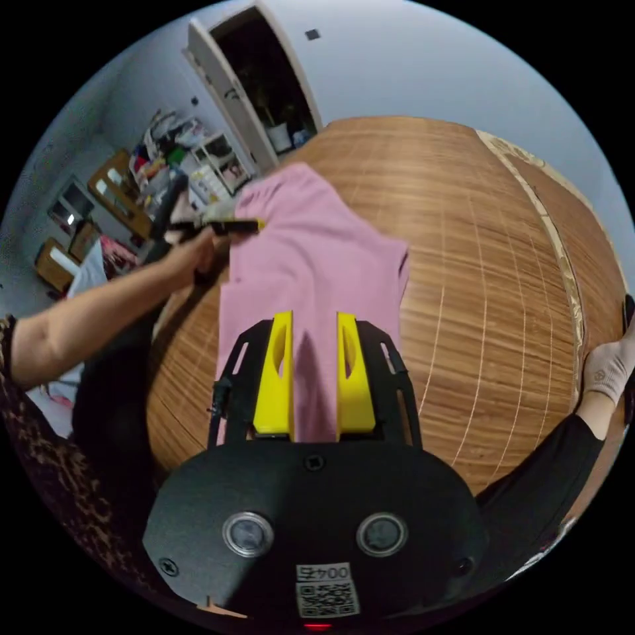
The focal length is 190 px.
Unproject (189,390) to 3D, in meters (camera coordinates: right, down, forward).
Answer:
(-0.220, 0.113, 0.255)

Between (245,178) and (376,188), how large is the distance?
7.449 ft

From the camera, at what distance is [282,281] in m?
0.27

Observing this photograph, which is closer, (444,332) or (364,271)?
(444,332)

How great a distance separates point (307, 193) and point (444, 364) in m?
0.39

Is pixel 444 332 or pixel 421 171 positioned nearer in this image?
pixel 444 332

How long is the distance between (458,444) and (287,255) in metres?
0.34

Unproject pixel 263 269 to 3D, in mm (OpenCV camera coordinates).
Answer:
(-92, -87, 286)

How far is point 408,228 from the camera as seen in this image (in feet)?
0.85

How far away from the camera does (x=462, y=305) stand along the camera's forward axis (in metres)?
0.20

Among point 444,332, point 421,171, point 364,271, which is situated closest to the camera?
point 444,332

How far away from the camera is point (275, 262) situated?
11.18 inches

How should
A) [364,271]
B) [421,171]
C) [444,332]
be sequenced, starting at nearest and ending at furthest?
[444,332], [364,271], [421,171]

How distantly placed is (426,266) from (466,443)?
232 mm

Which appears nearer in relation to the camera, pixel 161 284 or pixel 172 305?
pixel 161 284

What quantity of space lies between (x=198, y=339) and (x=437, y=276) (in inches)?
15.44

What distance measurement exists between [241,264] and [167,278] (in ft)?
0.44

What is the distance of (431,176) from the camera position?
29.6 centimetres

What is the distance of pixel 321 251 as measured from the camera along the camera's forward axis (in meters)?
0.27

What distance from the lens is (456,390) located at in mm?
165

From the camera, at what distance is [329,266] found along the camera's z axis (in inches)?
10.12

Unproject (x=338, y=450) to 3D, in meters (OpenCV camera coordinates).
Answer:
(0.006, 0.038, 0.048)

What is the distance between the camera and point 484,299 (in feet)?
0.61
